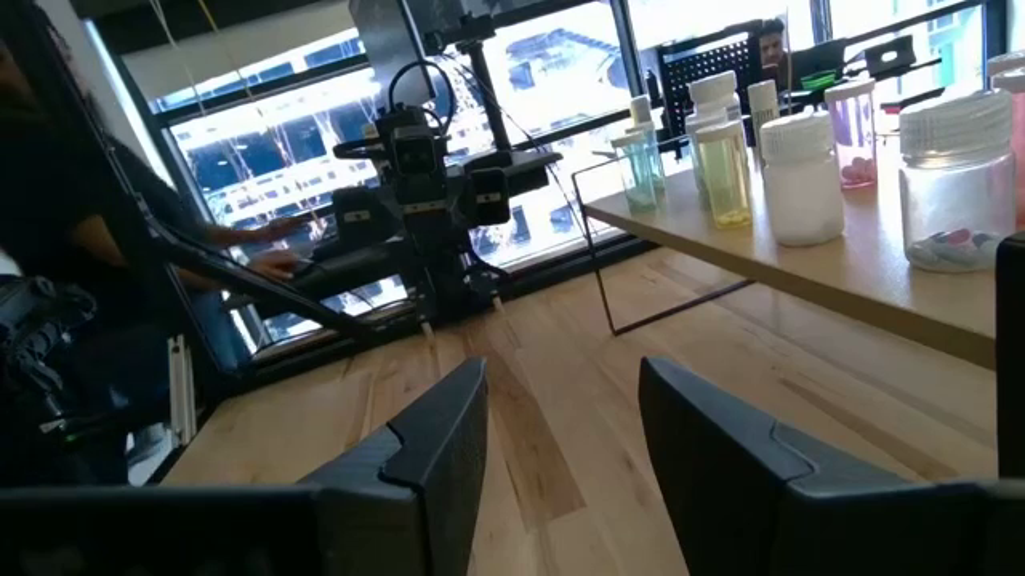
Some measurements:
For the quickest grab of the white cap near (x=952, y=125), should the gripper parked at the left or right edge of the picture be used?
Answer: right
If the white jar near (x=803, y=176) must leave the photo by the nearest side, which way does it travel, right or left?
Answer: right
